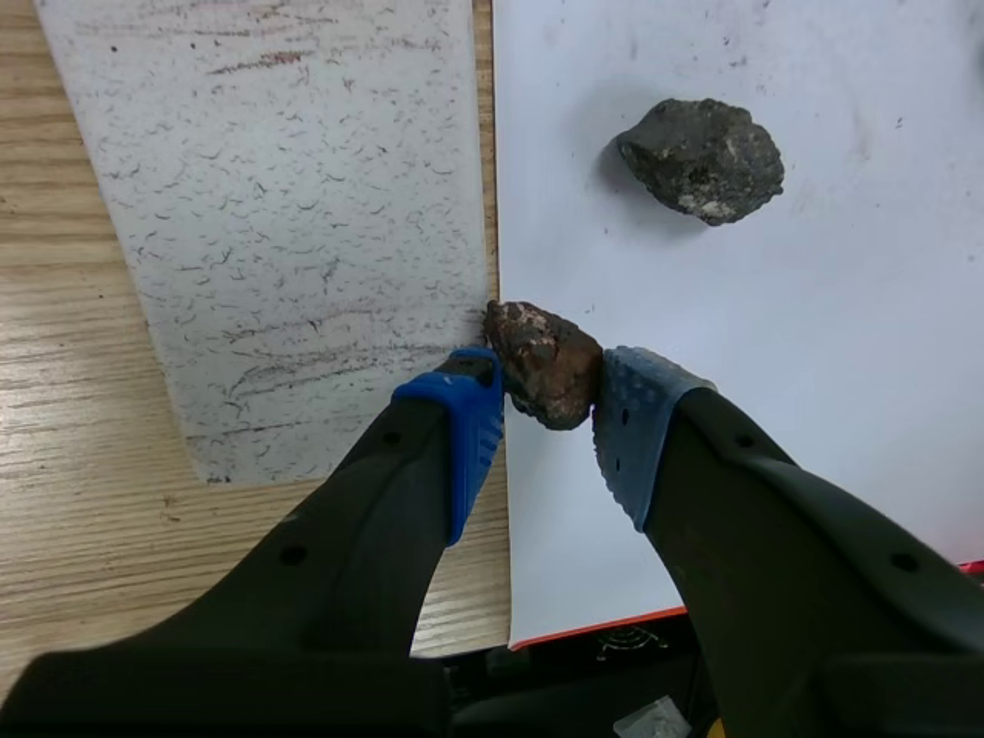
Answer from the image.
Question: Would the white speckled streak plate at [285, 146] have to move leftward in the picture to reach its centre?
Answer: no

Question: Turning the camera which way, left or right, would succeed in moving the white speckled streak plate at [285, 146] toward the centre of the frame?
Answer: left

